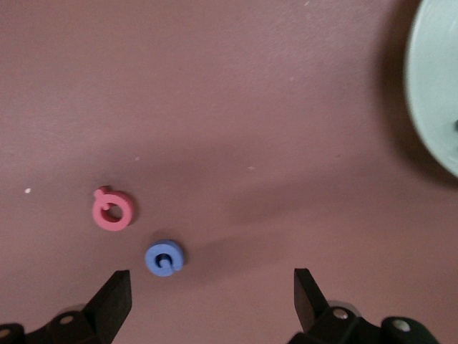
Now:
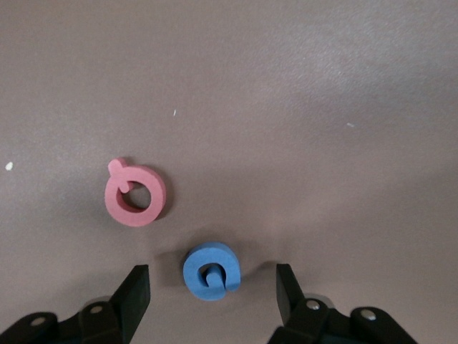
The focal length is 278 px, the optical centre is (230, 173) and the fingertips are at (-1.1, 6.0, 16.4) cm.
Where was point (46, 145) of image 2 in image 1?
[52, 177]
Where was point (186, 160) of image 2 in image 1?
[146, 188]
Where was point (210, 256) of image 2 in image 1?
[162, 249]
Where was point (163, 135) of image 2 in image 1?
[130, 173]
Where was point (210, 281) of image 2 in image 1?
[162, 264]
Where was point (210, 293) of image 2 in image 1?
[163, 272]
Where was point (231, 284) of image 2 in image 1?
[176, 265]
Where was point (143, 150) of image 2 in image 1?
[117, 182]
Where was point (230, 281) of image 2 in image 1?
[175, 264]
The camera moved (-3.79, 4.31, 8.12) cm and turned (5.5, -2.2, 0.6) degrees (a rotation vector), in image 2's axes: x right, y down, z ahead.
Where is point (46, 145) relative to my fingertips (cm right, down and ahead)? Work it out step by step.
Same point in image 1: (52, 177)
Lens distortion: small
Corrected for the turn = (52, 177) rotated by (-5.5, 2.2, -0.6) degrees = (66, 205)
Shift in y = 205 - 145 = 60 px
Pixels from centre = 205 - 173 = 32 px
Depth = (focal length · move down - pixels from centre · move ahead) / shift = (278 · 4.31 - 32 · 8.12) / 60 = (1198.18 - 259.84) / 60 = 938.34 / 60 = 15.6 cm
Right of the camera = (x - centre x) · depth / focal length = (46 - 230) · 15.6 / 278 = -10.3 cm
Down from the camera = (y - centre y) · depth / focal length = (145 - 173) · 15.6 / 278 = -1.6 cm
From the fingertips = (right, down, depth) - fingertips = (-10.3, -1.6, 15.6) - (-1.1, 6.0, 16.4) = (-9.2, -7.6, -0.8) cm
Between the fingers? no
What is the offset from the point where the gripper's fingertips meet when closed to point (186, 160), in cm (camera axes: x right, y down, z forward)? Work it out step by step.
Same point in image 1: (146, 188)
Lens distortion: small
Corrected for the turn = (146, 188) rotated by (-5.5, 2.2, -0.6) degrees = (157, 216)
Shift in y = 216 - 160 = 56 px
Pixels from centre = 216 - 173 = 43 px
Depth = (focal length · move down - pixels from centre · move ahead) / shift = (278 · 4.31 - 43 · 8.12) / 56 = (1198.18 - 349.16) / 56 = 849.02 / 56 = 15.2 cm
Right of the camera = (x - centre x) · depth / focal length = (186 - 230) · 15.2 / 278 = -2.4 cm
Down from the camera = (y - centre y) · depth / focal length = (160 - 173) · 15.2 / 278 = -0.7 cm
From the fingertips = (right, down, depth) - fingertips = (-2.4, -0.7, 15.2) - (-1.1, 6.0, 16.4) = (-1.3, -6.7, -1.2) cm
Between the fingers? no
